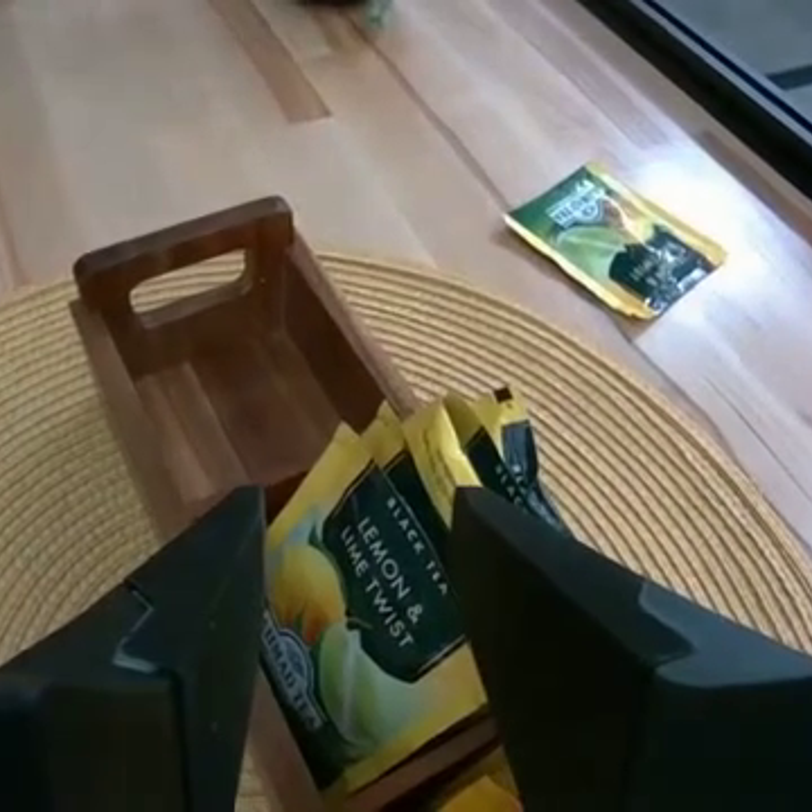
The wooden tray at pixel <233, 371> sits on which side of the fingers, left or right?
left

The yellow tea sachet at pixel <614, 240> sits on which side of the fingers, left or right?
right

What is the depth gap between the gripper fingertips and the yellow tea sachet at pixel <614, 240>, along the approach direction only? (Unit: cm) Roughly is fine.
22 centimetres

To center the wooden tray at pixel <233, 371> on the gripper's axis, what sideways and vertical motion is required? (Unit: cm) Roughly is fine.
left 4 centimetres, then down 3 centimetres

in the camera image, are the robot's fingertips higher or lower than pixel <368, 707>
higher

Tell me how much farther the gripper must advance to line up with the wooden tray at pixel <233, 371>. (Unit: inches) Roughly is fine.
6 inches

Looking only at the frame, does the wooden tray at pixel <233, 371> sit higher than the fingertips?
yes

